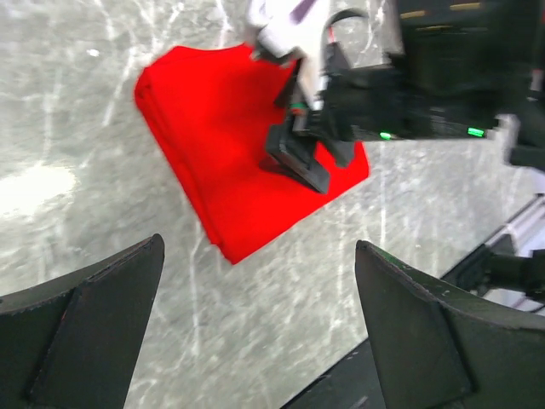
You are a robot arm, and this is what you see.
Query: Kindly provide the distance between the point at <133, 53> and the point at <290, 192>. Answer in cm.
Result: 21.4
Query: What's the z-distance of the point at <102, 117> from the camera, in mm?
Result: 306
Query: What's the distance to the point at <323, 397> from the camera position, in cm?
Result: 42.8
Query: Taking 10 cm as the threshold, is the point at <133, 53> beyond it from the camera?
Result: Yes.
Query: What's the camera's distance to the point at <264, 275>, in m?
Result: 0.390
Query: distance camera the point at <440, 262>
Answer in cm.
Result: 56.1
